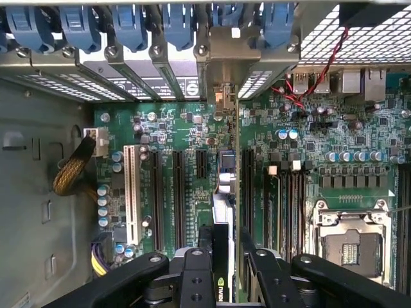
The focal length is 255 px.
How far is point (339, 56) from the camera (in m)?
0.17
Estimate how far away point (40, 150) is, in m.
0.16
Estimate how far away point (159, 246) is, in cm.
22.4
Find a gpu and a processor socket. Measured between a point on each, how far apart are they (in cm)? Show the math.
Gpu: pixel (226, 176), depth ≈ 16.3 cm
Processor socket: pixel (350, 246), depth ≈ 23.1 cm
Gap in the image plane ≈ 13.9 cm
Depth gap = 23.1 - 16.3 = 6.8 cm
Distance = √(gap in the image plane² + depth gap²) = √(13.9² + 6.8²) = 15.5 cm
